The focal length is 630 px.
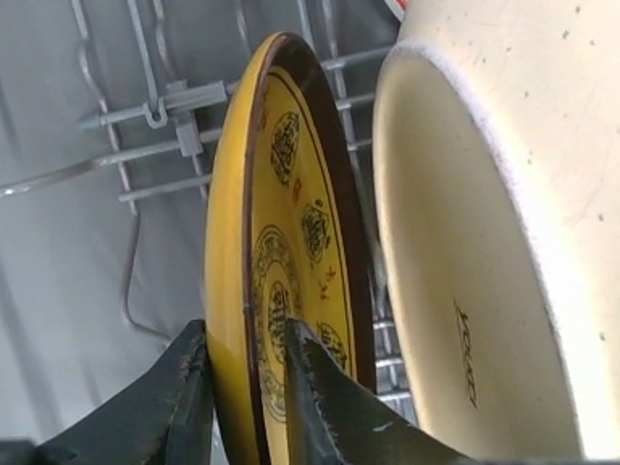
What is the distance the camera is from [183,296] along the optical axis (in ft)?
0.83

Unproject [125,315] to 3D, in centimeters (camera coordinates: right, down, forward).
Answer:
(-7.7, 3.5, 25.5)

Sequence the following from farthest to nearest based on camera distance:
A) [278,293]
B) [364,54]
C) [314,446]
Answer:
[364,54], [278,293], [314,446]

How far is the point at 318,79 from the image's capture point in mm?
201

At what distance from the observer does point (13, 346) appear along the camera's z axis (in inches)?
10.21

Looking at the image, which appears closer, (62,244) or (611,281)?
(611,281)

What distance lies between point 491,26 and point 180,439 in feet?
0.25

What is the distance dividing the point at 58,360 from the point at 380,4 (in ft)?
0.63

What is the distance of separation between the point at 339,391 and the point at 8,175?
0.644 ft

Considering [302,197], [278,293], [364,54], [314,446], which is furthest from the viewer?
[364,54]

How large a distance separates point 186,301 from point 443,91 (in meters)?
0.17

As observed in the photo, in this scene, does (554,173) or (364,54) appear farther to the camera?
(364,54)

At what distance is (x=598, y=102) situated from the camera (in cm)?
8.2

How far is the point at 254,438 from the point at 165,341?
0.493ft

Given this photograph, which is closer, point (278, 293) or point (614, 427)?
point (614, 427)

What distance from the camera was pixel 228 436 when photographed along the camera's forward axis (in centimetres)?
11.7

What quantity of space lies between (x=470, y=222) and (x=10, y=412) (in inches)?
9.27

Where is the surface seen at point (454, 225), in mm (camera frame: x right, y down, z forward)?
(29, -1, 130)

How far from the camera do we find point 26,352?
260 millimetres

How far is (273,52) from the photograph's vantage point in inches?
6.31

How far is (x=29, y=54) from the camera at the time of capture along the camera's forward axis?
0.23 meters

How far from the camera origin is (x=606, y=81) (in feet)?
0.27

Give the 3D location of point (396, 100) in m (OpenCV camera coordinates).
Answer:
(0.020, -0.031, 0.152)
